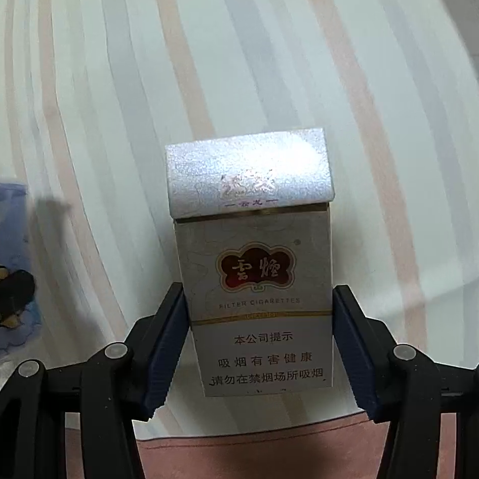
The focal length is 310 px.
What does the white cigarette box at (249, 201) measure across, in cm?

5.3

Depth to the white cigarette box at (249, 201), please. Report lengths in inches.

4.0

